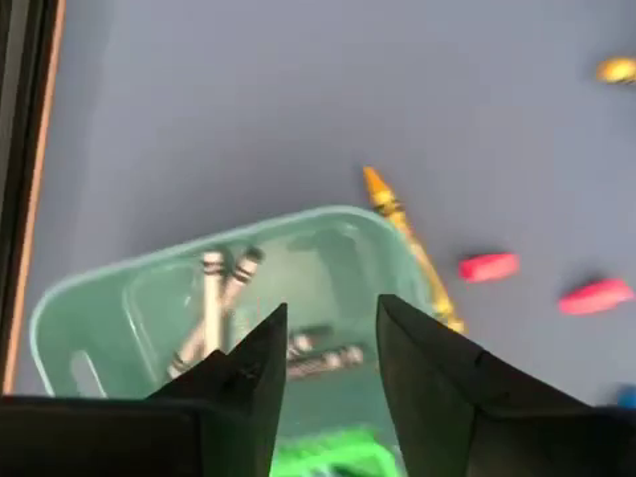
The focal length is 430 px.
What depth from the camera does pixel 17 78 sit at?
18.4 centimetres

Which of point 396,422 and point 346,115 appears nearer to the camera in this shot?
point 396,422

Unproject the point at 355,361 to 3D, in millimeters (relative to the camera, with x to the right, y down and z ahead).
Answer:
(18, 61, 215)

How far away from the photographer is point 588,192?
8.03 inches

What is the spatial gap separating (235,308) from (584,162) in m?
0.176

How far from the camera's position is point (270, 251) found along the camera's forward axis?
0.684ft

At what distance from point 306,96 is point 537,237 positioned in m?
0.126

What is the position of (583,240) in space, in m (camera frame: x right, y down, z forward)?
(0.123, 0.001, 0.209)

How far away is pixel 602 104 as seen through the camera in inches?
7.71

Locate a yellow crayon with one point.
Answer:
[398, 217]

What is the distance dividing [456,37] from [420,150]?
49 millimetres

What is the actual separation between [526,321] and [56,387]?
0.218 metres

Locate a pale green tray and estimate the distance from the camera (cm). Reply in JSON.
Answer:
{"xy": [106, 298], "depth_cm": 20.1}

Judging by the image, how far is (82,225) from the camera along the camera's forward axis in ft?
0.692

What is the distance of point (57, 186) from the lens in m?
0.207

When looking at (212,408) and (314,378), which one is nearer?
(212,408)

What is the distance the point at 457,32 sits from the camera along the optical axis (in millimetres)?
190

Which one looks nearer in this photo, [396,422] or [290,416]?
[396,422]

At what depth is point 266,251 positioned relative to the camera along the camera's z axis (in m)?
0.208
